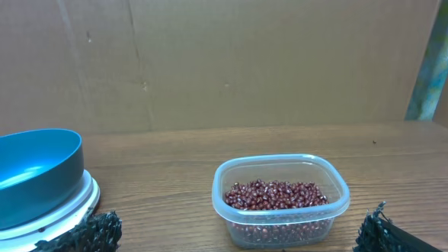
> For a narrow frame that holds only half the photo, left or right, which half should go in so the part of the scale near (20,237) is included?
Left
> Scanning this image right to left, as in Arabic, would you reach the scale near (20,237) after or before the centre?
After
